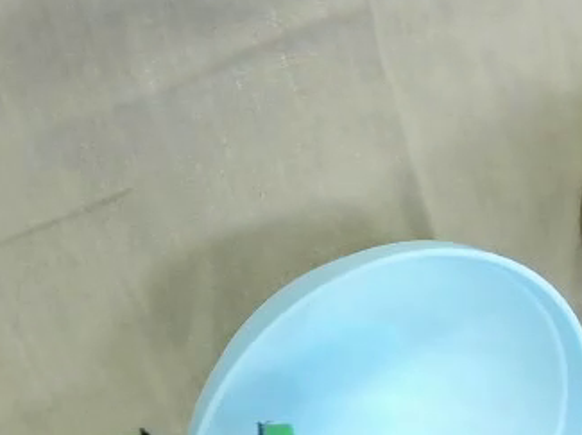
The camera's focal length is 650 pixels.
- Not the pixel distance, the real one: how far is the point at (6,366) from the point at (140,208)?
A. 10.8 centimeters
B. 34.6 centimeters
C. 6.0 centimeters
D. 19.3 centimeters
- C. 6.0 centimeters
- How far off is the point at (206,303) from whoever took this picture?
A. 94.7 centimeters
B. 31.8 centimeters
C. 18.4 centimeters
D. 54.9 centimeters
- C. 18.4 centimeters
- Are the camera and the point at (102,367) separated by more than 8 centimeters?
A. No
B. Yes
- B. Yes
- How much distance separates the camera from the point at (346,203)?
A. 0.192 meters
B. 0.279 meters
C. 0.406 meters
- A. 0.192 meters
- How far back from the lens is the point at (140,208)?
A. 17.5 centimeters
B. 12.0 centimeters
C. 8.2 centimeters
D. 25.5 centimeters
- A. 17.5 centimeters
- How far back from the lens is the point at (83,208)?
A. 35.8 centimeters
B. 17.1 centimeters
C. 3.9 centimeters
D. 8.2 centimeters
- B. 17.1 centimeters
